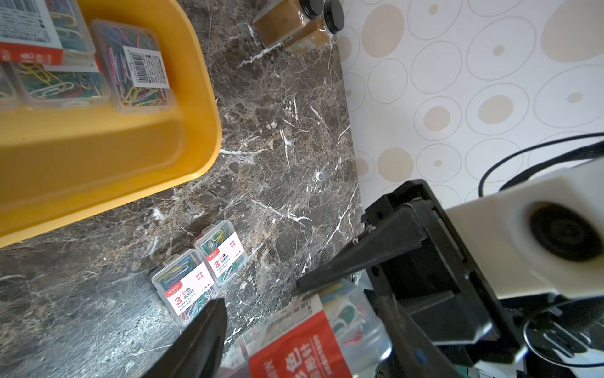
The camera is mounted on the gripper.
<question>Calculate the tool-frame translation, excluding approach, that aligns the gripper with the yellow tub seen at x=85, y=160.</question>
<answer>left by 7.5 inches / up by 0.9 inches</answer>
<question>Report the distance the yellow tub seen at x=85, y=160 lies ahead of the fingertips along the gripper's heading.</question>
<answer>4.6 inches</answer>
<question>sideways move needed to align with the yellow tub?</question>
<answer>left by 7.5 inches</answer>
